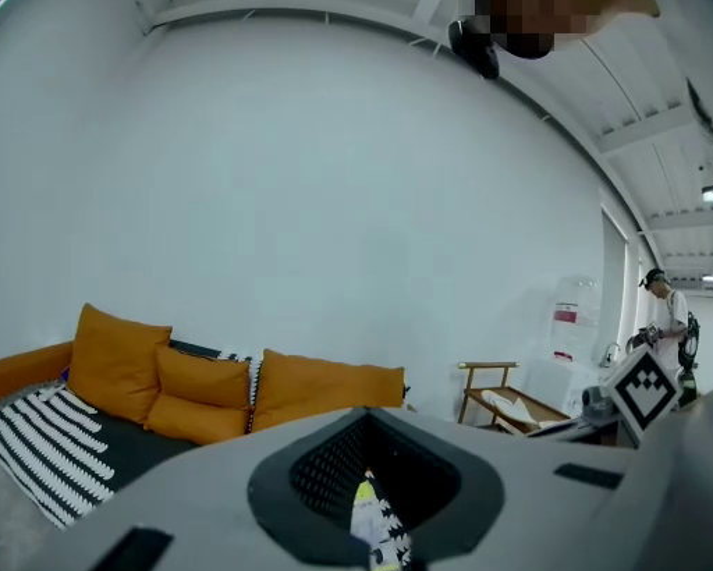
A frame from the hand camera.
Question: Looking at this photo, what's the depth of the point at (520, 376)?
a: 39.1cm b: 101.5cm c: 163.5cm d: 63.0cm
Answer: b

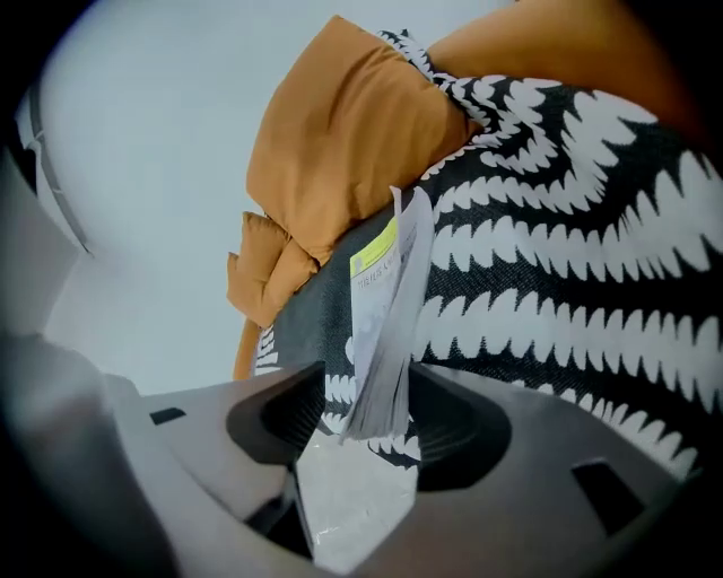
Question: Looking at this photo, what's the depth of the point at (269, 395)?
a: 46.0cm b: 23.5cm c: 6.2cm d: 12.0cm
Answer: c

